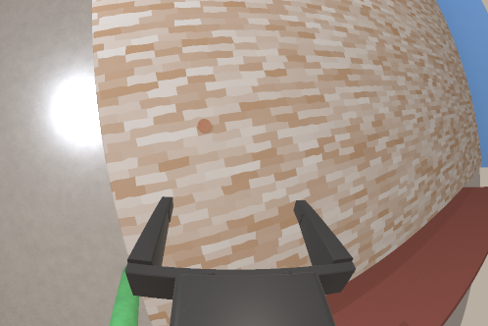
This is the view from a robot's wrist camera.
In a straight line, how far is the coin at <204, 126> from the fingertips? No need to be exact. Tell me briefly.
Something like 24 centimeters.
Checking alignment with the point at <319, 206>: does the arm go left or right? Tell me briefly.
Pretty sure it's right.
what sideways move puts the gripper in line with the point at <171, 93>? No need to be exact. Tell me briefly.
From here, 8 centimeters left.
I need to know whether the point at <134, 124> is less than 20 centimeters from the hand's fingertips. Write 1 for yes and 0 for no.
0
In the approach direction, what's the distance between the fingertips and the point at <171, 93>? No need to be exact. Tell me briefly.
25 centimeters in the pointing direction.
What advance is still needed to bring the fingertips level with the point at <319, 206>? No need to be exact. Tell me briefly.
About 22 centimeters along the axis.
